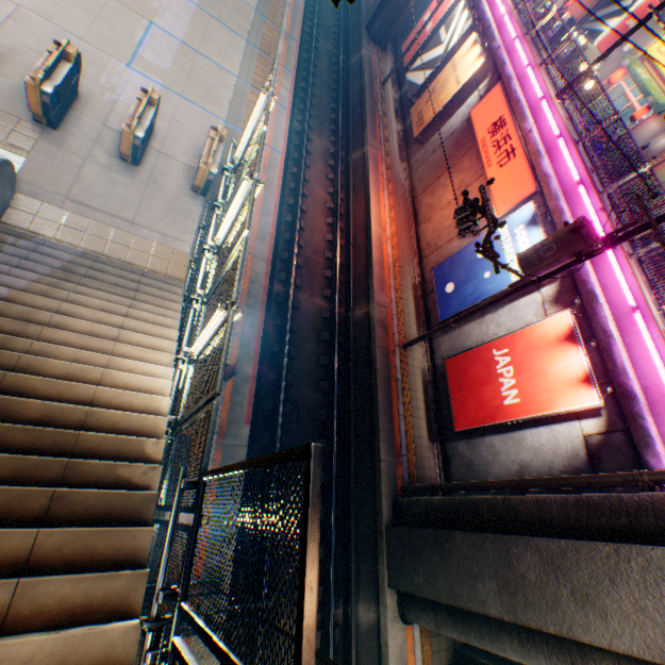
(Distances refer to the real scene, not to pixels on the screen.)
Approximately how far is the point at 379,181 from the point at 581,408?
13.8 m

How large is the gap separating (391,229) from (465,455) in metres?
10.5

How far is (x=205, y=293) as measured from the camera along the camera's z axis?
23.0ft

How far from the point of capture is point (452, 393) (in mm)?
11862

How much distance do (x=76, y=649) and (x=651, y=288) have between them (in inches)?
510

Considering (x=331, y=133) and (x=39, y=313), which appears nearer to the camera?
(x=39, y=313)

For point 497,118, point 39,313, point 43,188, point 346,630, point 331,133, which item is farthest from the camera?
point 331,133

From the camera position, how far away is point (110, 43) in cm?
1137

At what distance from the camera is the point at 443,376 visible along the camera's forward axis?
43.6 feet

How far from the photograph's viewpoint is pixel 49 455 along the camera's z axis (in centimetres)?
408

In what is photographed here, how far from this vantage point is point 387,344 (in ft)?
43.4

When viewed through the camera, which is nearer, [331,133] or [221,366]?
[221,366]

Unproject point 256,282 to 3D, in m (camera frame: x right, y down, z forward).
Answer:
(-2.43, -1.60, 10.98)

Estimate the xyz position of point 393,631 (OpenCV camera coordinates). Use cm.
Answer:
(163, 805, 910)

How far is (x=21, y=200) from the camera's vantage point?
8.15m

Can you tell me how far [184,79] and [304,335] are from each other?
1040cm

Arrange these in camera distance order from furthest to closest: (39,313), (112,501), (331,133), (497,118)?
1. (331,133)
2. (497,118)
3. (39,313)
4. (112,501)

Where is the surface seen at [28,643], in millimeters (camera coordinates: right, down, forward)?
(-2374, 2426, 2662)

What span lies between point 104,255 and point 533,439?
501 inches

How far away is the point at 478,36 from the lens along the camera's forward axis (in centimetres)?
1657

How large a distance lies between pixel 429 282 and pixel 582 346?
7.40 meters

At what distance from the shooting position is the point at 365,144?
18.6 m
